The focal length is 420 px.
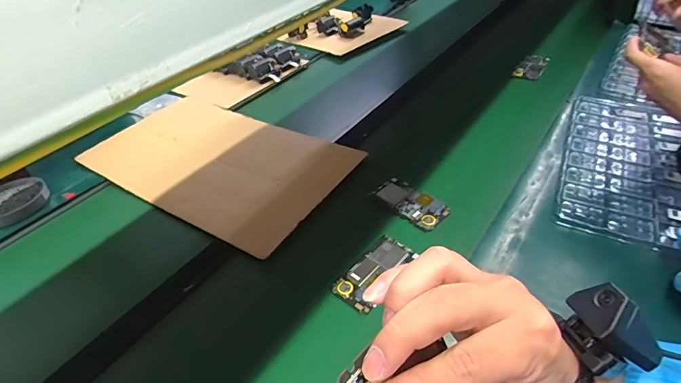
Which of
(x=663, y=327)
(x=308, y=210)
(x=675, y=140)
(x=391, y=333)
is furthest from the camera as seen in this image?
(x=675, y=140)

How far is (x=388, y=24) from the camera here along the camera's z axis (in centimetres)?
125.4

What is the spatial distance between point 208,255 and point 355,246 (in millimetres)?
221

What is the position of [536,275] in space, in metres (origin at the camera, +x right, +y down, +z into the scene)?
(0.262, 0.112, 0.558)

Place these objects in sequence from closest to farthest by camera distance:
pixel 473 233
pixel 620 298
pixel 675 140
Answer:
pixel 620 298 → pixel 473 233 → pixel 675 140

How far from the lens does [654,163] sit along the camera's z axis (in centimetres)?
69.7

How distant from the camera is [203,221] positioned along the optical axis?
0.676 metres

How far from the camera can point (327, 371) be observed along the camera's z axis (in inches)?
19.51

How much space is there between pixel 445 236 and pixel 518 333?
40.9 cm

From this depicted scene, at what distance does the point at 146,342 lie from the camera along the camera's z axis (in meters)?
0.548

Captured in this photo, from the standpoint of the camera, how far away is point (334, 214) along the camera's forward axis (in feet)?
2.203

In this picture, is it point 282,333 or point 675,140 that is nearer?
point 282,333

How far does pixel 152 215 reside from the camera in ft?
2.335

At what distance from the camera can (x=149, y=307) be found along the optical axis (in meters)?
0.568

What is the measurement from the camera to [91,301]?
588mm

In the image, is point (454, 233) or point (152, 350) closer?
point (152, 350)

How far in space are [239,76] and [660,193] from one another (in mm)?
936

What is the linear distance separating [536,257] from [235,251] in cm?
43.3

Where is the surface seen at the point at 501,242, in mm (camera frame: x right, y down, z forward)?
(230, 72, 595)

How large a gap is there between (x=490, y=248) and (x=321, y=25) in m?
0.945

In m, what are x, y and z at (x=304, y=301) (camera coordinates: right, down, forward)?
(-0.049, 0.149, 0.565)

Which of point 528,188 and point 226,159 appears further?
point 226,159

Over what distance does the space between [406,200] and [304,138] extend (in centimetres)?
26.6
